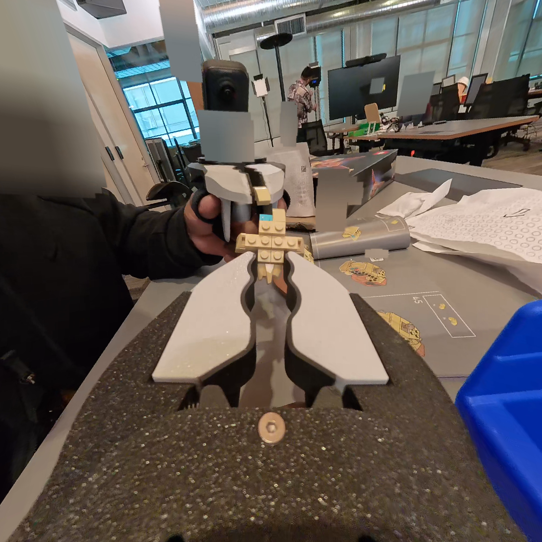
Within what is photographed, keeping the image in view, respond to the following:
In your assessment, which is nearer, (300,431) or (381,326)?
(300,431)

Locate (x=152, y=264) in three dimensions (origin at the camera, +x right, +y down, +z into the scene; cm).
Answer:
(-18.4, -0.9, 35.3)

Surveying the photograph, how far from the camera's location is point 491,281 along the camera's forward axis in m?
0.238

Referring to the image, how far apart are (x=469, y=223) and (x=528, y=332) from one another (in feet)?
0.880

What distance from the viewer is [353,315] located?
8.5cm

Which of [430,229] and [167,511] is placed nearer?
[167,511]

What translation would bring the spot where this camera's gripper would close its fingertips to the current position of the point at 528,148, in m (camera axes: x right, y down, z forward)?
(3.920, -1.861, 3.317)

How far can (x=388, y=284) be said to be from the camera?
0.855 ft

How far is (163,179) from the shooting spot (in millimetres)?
1852

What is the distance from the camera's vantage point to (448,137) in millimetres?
1897

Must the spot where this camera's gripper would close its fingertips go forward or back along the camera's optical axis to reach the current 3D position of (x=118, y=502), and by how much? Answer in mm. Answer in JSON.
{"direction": "back", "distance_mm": 104}

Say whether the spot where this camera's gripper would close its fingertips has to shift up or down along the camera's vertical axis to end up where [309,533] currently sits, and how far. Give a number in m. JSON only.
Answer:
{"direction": "down", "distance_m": 0.052}

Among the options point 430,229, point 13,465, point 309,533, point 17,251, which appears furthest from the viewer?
point 430,229

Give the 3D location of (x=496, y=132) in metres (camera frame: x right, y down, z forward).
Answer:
(2.102, -1.293, 2.124)

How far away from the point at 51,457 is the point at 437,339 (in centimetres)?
31.8

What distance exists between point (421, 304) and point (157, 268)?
354mm

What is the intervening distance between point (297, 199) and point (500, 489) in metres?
0.456

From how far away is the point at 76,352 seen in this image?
0.247 m

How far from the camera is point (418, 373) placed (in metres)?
0.065

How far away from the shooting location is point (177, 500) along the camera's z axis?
4.0 cm

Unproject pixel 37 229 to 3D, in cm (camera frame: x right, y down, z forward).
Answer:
(-25.3, -4.5, 24.6)

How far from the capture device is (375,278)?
0.272 meters

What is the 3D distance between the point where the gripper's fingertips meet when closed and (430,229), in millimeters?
290

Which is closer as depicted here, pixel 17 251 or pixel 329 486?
pixel 329 486

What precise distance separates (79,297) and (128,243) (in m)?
0.116

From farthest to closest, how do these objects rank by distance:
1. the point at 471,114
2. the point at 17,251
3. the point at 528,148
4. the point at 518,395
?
the point at 528,148, the point at 471,114, the point at 17,251, the point at 518,395

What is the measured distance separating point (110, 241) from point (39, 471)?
269 millimetres
